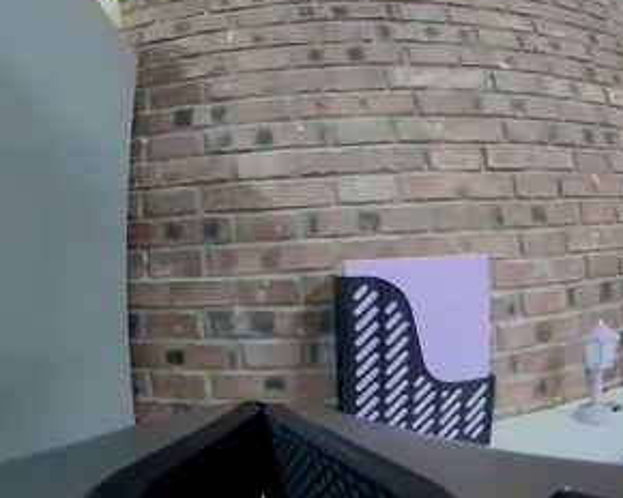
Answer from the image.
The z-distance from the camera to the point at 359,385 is 19.1 inches.
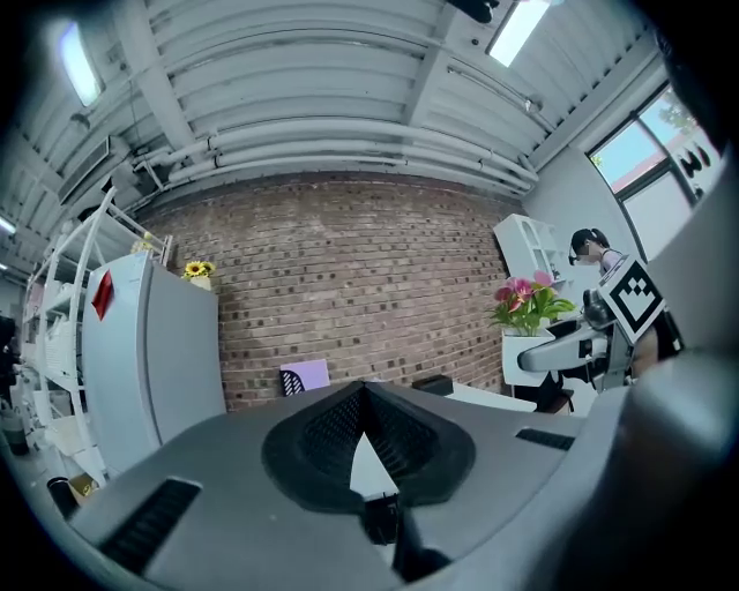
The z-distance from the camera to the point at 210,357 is 27.1 inches.
